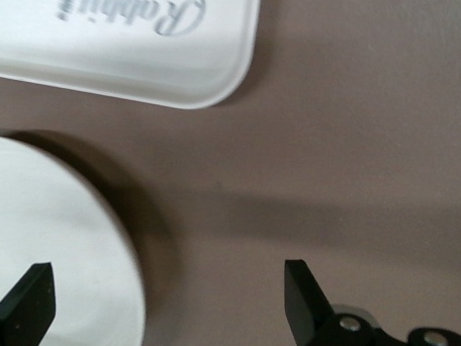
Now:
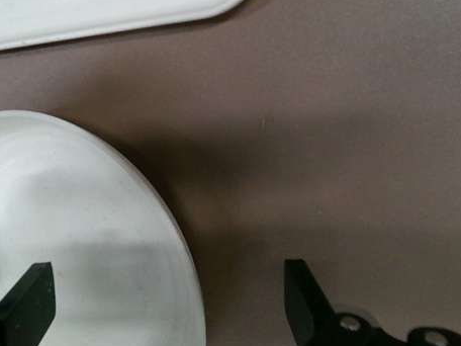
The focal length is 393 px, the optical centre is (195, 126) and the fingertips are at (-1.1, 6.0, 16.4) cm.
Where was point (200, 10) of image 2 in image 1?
[180, 99]
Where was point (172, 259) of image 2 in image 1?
[126, 267]
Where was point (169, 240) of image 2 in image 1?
[127, 257]
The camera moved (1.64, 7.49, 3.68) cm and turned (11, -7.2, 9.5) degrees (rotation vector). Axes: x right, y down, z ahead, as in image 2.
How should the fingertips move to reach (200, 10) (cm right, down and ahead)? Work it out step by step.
Same point in image 1: (180, 99)
Lens distortion: small
Without the rotation = (180, 99) rotated by (-11, 7.2, -9.5) degrees = (231, 173)
Disparity in y = 173 - 10 = 163 px
Pixels from centre = 173 - 126 = 47 px
Depth = (focal length * move down - pixels from centre * move ahead) / disparity = (393 * 7.49 - 47 * 3.68) / 163 = (2943.57 - 172.96) / 163 = 2770.61 / 163 = 17.0 cm
Right of the camera = (x - centre x) * depth / focal length = (200 - 195) * 17.0 / 393 = 0.2 cm
Down from the camera = (y - centre y) * depth / focal length = (10 - 126) * 17.0 / 393 = -5.0 cm
From the fingertips = (right, down, depth) - fingertips = (0.2, -5.0, 17.0) - (-1.1, 6.0, 16.4) = (1.3, -11.0, 0.6) cm
Would the fingertips close on that exact spot? no
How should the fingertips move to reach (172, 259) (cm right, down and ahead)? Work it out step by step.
Same point in image 1: (126, 267)
Lens distortion: small
Without the rotation = (126, 267) rotated by (-11, 7.2, -9.5) degrees = (205, 364)
Disparity in y = 364 - 259 = 105 px
Pixels from centre = 364 - 126 = 238 px
Depth = (focal length * move down - pixels from centre * move ahead) / disparity = (393 * 7.49 - 238 * 3.68) / 105 = (2943.57 - 875.84) / 105 = 2067.73 / 105 = 19.7 cm
Right of the camera = (x - centre x) * depth / focal length = (172 - 195) * 19.7 / 393 = -1.2 cm
Down from the camera = (y - centre y) * depth / focal length = (259 - 126) * 19.7 / 393 = 6.7 cm
From the fingertips = (right, down, depth) - fingertips = (-1.2, 6.7, 19.7) - (-1.1, 6.0, 16.4) = (-0.1, 0.7, 3.3) cm
Would the fingertips close on that exact spot? no
